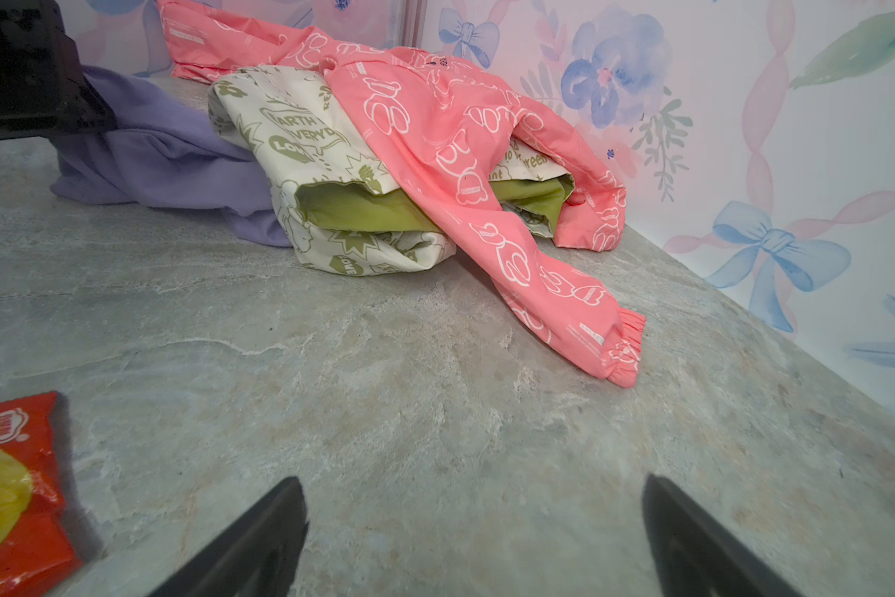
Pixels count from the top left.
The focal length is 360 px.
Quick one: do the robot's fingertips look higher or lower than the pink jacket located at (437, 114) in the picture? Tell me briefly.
In the picture, the robot's fingertips appear lower than the pink jacket located at (437, 114).
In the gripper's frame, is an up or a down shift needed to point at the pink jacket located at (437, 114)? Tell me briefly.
You'd move up.
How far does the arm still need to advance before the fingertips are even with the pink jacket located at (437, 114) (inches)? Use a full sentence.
Moving straight along its axis, the tool tip reaches the level of the pink jacket located at (437, 114) after 12.3 in.
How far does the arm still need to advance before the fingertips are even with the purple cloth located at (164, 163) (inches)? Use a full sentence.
Moving straight along its axis, the tool tip reaches the level of the purple cloth located at (164, 163) after 9.3 in.
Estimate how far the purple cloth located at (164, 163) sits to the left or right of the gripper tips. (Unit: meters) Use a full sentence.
The horizontal offset in the image from the tool tip to the purple cloth located at (164, 163) is 0.244 m left.
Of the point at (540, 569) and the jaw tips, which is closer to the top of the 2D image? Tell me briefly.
The jaw tips are closer to the top edge than the point at (540, 569).
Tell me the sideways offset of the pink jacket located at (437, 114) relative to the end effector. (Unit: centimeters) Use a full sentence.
With respect to the gripper tips, the lateral displacement of the pink jacket located at (437, 114) is 3.3 cm left.
